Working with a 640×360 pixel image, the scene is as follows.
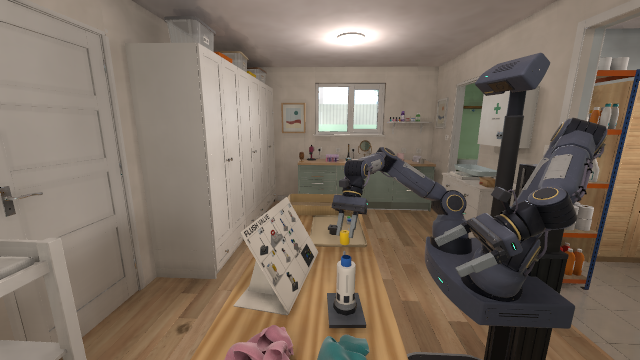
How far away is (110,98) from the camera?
1904 mm

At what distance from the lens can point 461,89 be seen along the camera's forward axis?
3.649 meters

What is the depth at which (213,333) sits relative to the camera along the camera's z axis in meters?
0.748

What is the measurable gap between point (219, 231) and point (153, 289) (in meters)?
0.702

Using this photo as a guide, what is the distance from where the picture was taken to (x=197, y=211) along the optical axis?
2.262 metres

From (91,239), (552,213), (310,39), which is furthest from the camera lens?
(310,39)

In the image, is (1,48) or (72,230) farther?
(72,230)

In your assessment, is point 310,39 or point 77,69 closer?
point 77,69

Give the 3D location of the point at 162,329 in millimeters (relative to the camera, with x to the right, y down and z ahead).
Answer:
(-1089, 1034, 1800)

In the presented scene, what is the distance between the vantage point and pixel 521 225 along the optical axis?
0.531 m

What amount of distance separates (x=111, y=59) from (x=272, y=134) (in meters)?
2.692

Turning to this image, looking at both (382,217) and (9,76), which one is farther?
(382,217)

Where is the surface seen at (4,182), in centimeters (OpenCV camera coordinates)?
(-157.4, 1.2, 129.8)

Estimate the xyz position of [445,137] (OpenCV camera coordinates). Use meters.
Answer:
(1.912, -0.647, 3.963)

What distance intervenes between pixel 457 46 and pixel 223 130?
116.83 inches

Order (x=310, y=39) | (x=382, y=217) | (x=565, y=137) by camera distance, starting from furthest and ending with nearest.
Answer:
(x=382, y=217)
(x=310, y=39)
(x=565, y=137)

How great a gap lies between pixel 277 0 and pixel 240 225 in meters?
2.211

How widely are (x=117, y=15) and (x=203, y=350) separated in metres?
2.410

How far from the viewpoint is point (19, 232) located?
4.473ft

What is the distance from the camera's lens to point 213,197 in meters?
2.274

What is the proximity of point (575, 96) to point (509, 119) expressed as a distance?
5.441ft

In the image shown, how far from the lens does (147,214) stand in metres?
2.286

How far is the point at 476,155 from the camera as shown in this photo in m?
4.557
